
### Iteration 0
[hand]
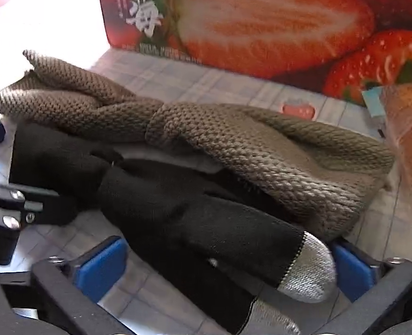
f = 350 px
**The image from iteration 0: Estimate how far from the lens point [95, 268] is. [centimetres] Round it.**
Approx. 10 cm


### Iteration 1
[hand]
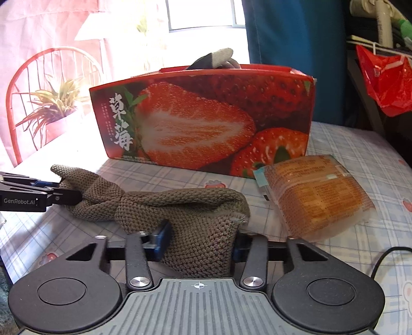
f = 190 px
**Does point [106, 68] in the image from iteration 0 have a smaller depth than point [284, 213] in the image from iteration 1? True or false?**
False

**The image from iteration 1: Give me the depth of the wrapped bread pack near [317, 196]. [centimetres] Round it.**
Approx. 14 cm

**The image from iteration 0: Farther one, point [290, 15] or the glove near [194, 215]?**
Point [290, 15]

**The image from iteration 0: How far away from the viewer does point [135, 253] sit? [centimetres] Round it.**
Approx. 17 cm

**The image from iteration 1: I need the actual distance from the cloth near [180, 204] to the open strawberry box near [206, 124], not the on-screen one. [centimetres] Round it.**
Approx. 10 cm

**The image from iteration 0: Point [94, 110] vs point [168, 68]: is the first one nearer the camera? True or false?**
True

